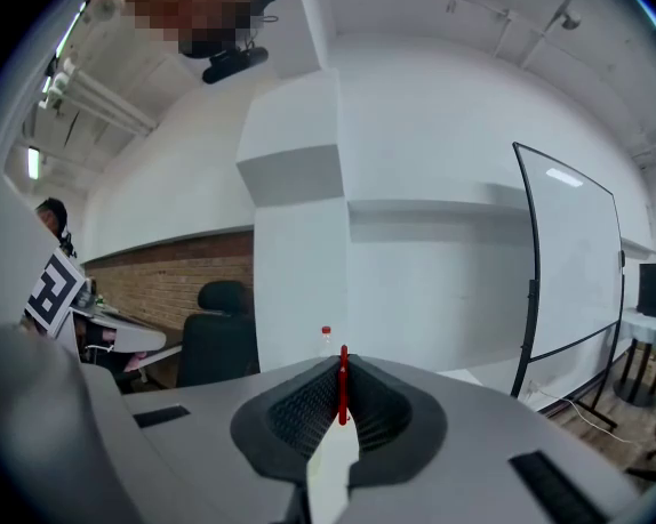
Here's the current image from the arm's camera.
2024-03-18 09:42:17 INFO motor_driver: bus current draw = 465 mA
> Give the 3D distance separating pixel column 329, row 208 and the point @ column 343, row 384. [cm]
approx. 63.6 cm
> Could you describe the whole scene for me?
This is a wide, fisheye-style view of a white-walled room, with a dark gripper holding something red and pale above a light grey surface. A framed board on a stand is on the right, and a dark office chair sits near a brick wall section on the left. A person is partly visible at the far left, and pipes and lights run along the ceiling.
> Distance of pixel column 242, row 186 from camera < 50 cm? Yes or no?
no
> How far off is pixel column 449, row 168 from pixel column 303, row 182, in cm?
approx. 63.5 cm
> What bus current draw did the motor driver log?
The logged bus current draw was 465 mA.
> Distance from camera: which is greater, the point @ column 343, row 384 or pixel column 303, row 182?
pixel column 303, row 182
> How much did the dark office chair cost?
The photo can't tell me that.
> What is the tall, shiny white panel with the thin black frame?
A whiteboard on a stand
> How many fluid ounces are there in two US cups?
Two US cups hold 16 US fluid ounces.
